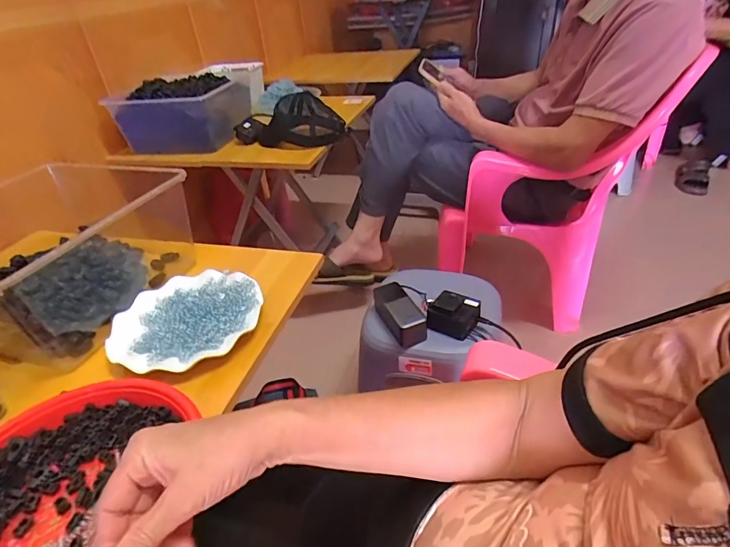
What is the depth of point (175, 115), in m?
1.135
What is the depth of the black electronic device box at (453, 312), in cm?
80.4
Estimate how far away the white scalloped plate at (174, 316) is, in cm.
55.8
